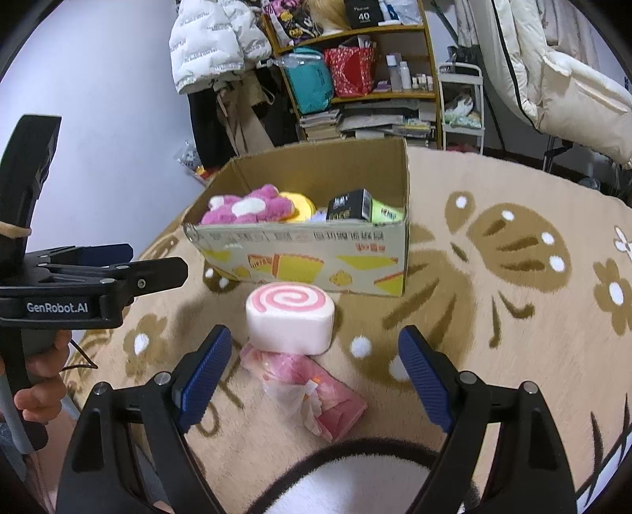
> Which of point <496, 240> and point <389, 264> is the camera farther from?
point <496, 240>
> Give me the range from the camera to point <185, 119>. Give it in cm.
104.7
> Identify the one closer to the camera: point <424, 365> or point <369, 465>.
point <424, 365>
